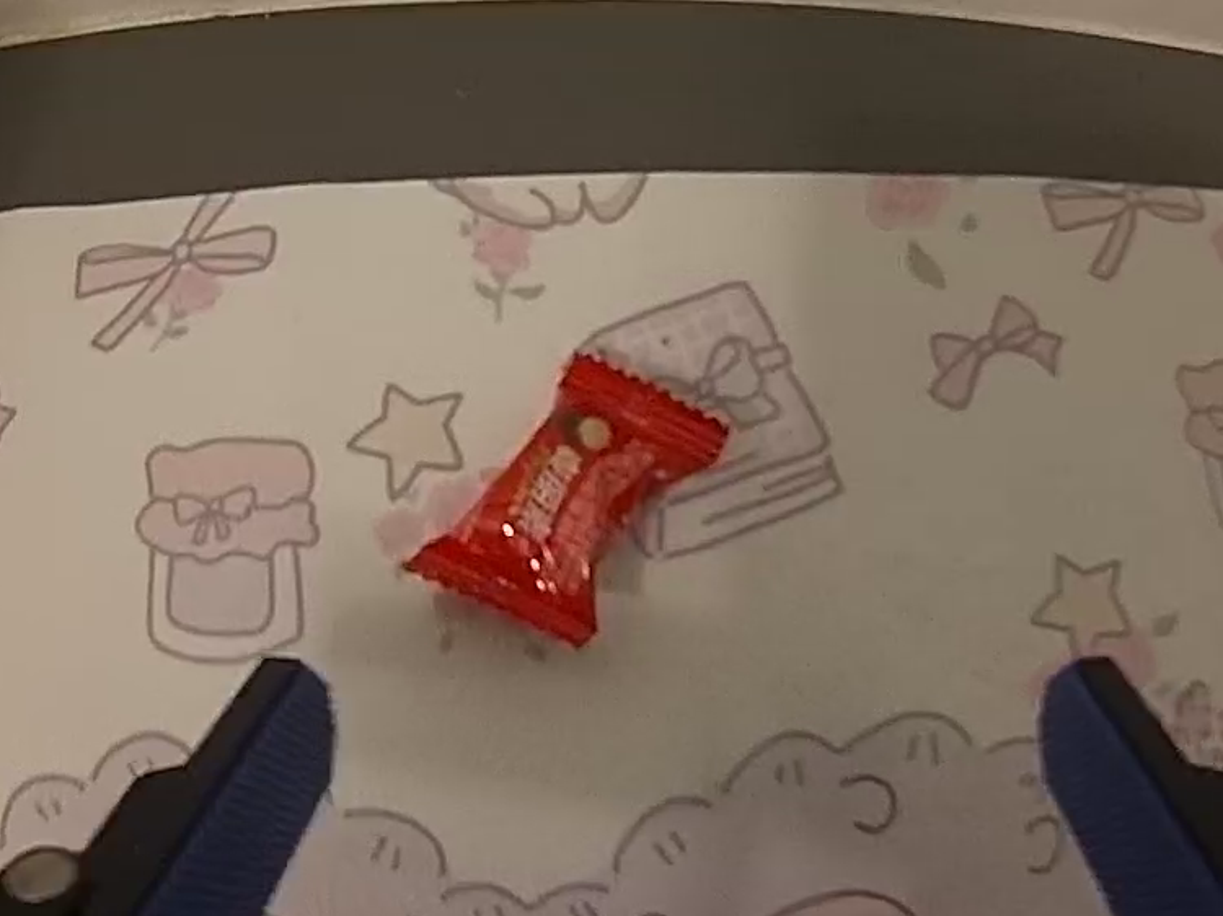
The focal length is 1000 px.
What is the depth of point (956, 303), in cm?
17.8
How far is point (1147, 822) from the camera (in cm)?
8.2
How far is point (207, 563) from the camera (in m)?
0.152
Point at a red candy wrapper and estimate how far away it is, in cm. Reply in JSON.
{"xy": [615, 437], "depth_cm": 14.6}
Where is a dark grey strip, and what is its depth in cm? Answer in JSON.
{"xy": [480, 83], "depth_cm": 18.8}
